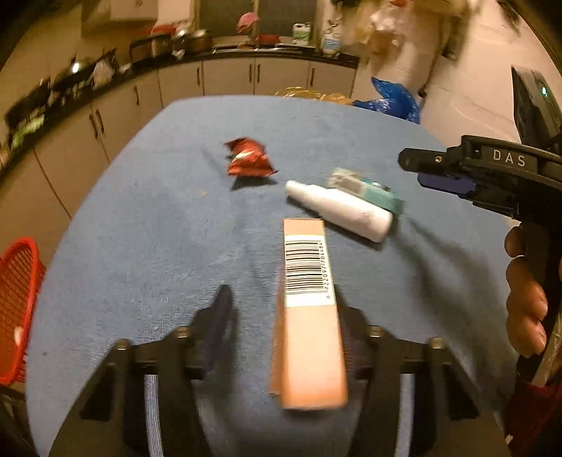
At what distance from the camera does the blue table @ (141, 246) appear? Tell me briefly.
Estimated at 158 millimetres.
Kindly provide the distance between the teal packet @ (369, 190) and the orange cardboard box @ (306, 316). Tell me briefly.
That's roughly 133 millimetres.
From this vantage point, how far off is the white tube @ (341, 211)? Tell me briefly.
It's roughly 179 millimetres from the lens.
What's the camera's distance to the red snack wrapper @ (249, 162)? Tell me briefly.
The depth is 204 millimetres.
